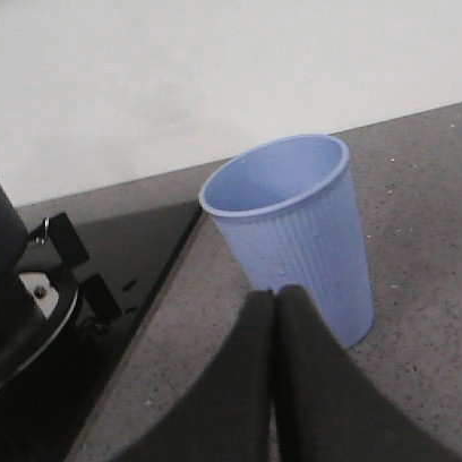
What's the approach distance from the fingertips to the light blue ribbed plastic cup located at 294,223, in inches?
about 5.4in

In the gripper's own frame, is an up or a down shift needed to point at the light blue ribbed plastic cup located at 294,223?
down

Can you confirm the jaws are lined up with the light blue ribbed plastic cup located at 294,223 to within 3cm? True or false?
false

